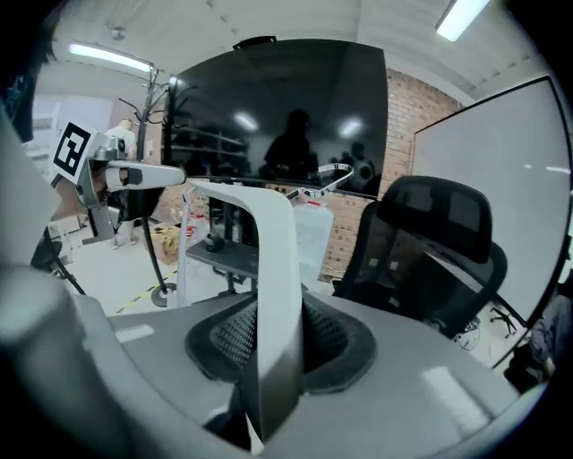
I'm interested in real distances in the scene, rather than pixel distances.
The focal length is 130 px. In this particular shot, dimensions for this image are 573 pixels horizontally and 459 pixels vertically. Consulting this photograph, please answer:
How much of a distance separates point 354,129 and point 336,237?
97.0cm

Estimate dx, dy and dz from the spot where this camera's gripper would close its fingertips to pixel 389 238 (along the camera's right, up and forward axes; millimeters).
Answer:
(324, 16, 234)

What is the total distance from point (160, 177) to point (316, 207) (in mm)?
832

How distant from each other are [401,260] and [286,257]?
1.281ft

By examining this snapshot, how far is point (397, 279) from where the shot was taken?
0.984ft

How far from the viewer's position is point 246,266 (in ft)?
1.810

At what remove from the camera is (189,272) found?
44.06 inches

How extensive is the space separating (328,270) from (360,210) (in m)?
0.672

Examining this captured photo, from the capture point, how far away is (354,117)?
36.3 cm

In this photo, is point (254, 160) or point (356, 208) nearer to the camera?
point (254, 160)

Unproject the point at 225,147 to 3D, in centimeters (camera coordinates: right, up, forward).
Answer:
(-25.1, 33.7, 51.1)

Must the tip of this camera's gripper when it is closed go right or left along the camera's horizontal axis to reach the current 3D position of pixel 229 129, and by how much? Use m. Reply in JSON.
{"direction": "left", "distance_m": 0.223}

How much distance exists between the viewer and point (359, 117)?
35.8 centimetres

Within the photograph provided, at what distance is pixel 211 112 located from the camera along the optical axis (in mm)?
485

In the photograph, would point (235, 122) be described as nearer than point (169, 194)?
Yes

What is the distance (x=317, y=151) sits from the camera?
1.419 ft

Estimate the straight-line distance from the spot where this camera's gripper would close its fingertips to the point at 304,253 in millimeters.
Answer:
847

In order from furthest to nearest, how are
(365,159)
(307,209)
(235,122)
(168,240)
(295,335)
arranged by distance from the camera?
(168,240)
(307,209)
(235,122)
(365,159)
(295,335)

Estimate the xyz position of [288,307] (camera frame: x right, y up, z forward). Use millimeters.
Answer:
(4, -58, 86)

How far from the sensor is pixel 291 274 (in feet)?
0.312

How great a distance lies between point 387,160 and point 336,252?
93.5cm

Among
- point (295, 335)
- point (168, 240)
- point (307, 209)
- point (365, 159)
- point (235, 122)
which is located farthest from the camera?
point (168, 240)

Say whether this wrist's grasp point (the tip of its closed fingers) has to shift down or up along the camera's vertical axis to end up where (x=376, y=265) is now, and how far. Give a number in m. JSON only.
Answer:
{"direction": "down", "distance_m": 0.073}

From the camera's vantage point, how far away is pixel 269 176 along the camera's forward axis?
49.5 centimetres

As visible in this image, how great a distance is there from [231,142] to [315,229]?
68.0cm

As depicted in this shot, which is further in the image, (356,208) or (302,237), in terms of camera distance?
(356,208)

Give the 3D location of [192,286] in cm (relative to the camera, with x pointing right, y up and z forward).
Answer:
(-79.7, -53.3, 99.2)
